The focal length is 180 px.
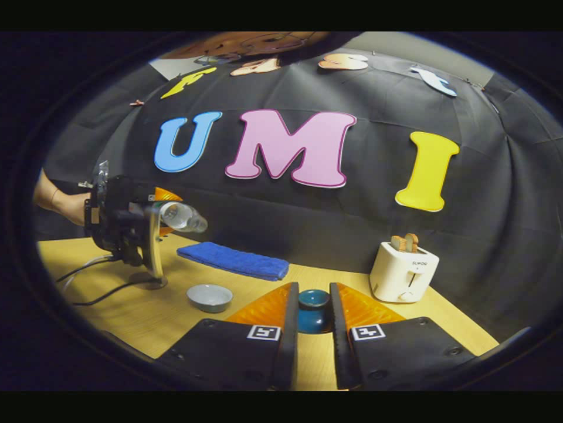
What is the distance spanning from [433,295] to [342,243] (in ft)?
1.193

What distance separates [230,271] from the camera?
1.500 feet

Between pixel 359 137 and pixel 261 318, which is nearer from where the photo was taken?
pixel 261 318

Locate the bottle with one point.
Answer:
(184,216)

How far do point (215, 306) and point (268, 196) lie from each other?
37.9 centimetres

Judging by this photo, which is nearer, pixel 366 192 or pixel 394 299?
pixel 394 299

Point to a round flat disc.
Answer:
(146, 281)

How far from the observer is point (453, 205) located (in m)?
0.360

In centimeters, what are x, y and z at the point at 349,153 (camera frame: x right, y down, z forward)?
(18.2, -19.0, 45.1)

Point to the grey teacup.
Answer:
[209, 296]

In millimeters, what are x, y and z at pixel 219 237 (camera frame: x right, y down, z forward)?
(-230, 100, 616)

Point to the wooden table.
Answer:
(148, 320)

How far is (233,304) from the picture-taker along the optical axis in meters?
0.301

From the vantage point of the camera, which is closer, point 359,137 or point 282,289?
point 282,289

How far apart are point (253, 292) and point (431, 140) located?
711 millimetres

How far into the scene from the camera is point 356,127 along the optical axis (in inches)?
16.91

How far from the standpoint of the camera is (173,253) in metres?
0.507

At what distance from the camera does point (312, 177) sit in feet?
1.601

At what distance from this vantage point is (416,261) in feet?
0.908

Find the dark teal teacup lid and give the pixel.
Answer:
(314, 298)

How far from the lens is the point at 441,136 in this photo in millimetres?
330

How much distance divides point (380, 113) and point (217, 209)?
2.126ft

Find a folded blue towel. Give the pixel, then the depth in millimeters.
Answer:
[233, 260], 505 millimeters
